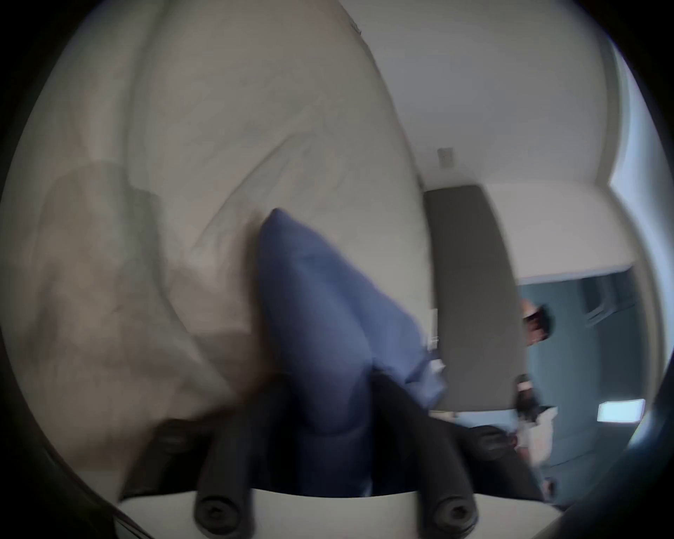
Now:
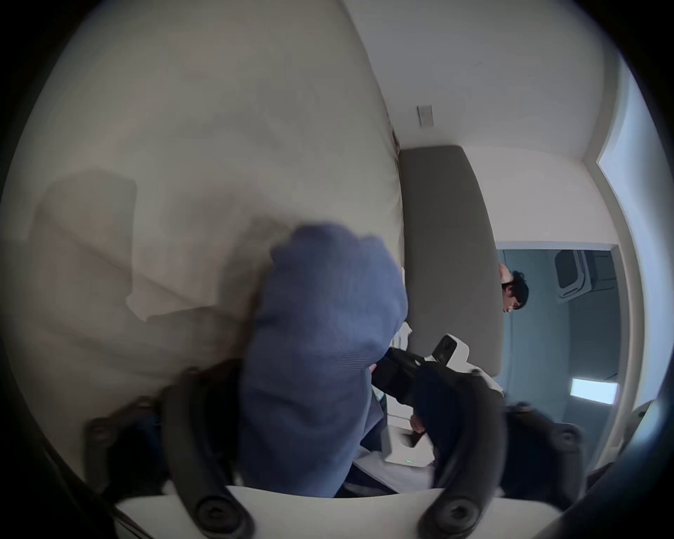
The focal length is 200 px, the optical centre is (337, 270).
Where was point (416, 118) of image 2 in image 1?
[439, 159]
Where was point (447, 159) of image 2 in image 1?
[470, 199]
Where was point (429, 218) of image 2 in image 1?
[455, 258]
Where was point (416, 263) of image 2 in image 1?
[444, 302]
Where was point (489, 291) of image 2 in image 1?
[511, 324]
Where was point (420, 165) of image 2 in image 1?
[445, 206]
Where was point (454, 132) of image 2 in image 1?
[476, 170]
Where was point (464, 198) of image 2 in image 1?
[488, 236]
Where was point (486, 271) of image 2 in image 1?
[511, 306]
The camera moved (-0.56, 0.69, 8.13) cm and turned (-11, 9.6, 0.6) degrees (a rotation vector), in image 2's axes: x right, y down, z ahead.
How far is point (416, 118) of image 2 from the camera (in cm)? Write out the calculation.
Match in image 1: (439, 159)
Lens distortion: too large to triangulate
Depth by eye ≈ 103.0 cm
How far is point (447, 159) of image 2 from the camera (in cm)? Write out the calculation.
Match in image 1: (470, 199)
Lens distortion: too large to triangulate
Depth by eye ≈ 105.8 cm
